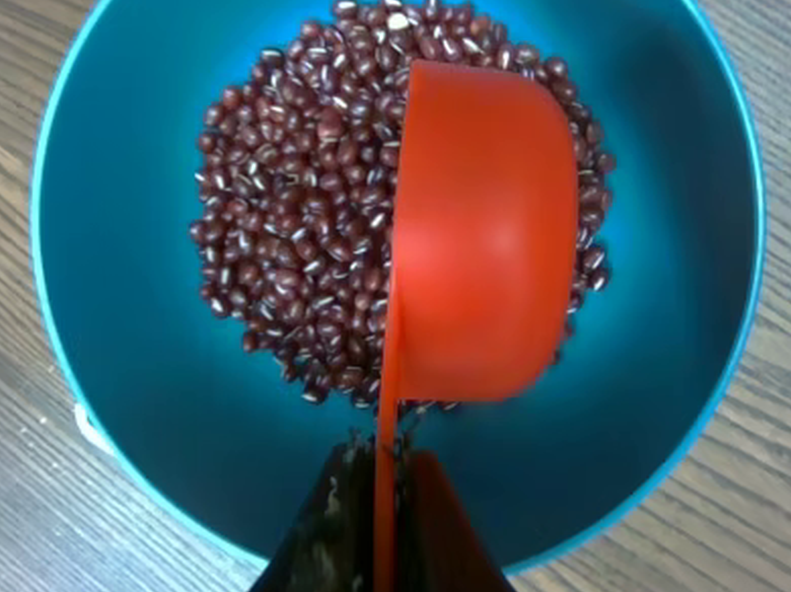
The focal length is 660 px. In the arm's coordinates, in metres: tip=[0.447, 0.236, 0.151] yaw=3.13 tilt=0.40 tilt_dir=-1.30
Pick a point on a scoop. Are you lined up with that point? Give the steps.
Scoop: pixel (483, 230)
Where the gripper would land: (450, 314)
Error right in the picture ≈ 0.012 m
Error up in the picture ≈ 0.036 m
Picture right, in the arm's axes = (cos(yaw), sin(yaw)) = (cos(3.13), sin(3.13)) = (-1.000, 0.012)
Picture up, in the arm's axes = (-sin(yaw), cos(yaw)) = (-0.012, -1.000)
Move = error right × picture right + error up × picture up = 0.012 × (-1.000, 0.012) + 0.036 × (-0.012, -1.000) = (-0.012, -0.036) m
New position = tip + move = (0.447, 0.236) + (-0.012, -0.036) = (0.435, 0.200) m
Distance to move = √((-0.012)² + (-0.036)²) = 0.038 m
Lined up (within 0.02 m)? 0.038 ≥ 0.02, so no
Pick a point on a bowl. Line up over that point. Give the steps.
Bowl: pixel (560, 455)
Where the gripper would land: (450, 314)
Error right in the picture ≈ 0.032 m
Error up in the picture ≈ -0.025 m
Picture right, in the arm's axes = (cos(yaw), sin(yaw)) = (cos(3.13), sin(3.13)) = (-1.000, 0.012)
Picture up, in the arm's axes = (-sin(yaw), cos(yaw)) = (-0.012, -1.000)
Move = error right × picture right + error up × picture up = 0.032 × (-1.000, 0.012) + (-0.025) × (-0.012, -1.000) = (-0.032, 0.025) m
New position = tip + move = (0.447, 0.236) + (-0.032, 0.025) = (0.415, 0.261) m
Distance to move = √((-0.032)² + 0.025²) = 0.041 m
Lined up to begin with (within 0.02 m)? 0.041 ≥ 0.02, so no
